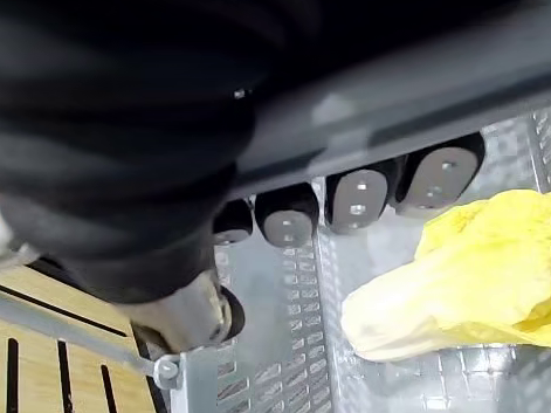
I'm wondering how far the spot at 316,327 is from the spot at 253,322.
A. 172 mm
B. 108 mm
B

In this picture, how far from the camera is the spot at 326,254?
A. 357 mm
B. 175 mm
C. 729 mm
A

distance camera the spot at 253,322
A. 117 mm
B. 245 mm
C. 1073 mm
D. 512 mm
B

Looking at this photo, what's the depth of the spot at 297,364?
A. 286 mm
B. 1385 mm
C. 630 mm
A

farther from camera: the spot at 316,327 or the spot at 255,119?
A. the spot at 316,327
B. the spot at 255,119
A

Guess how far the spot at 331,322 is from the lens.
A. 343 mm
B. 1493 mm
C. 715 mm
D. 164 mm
A

